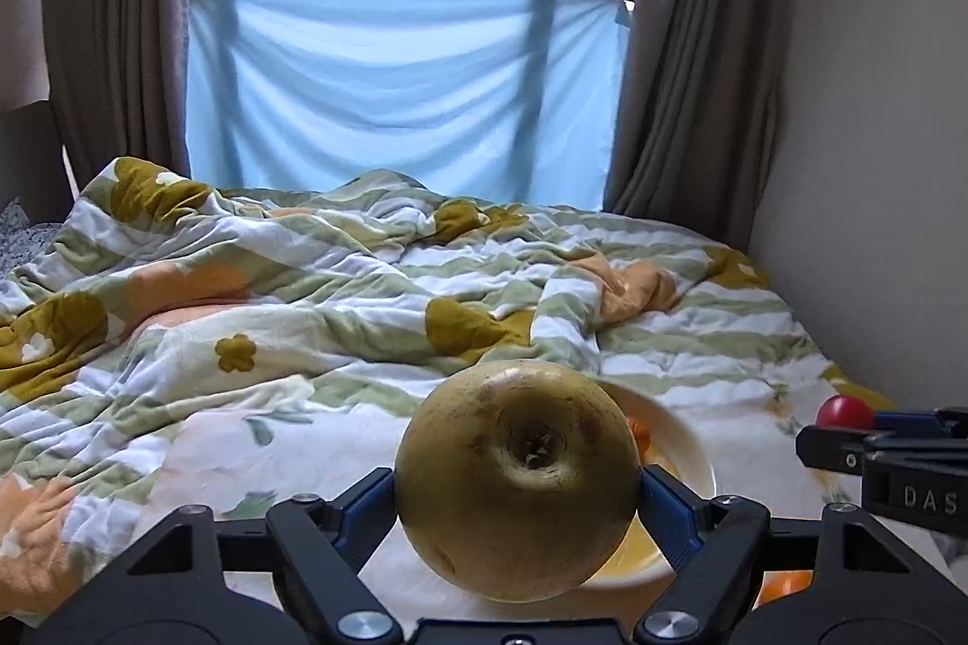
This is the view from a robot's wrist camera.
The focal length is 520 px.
* **the big yellow pear physical width:** 6.0 cm
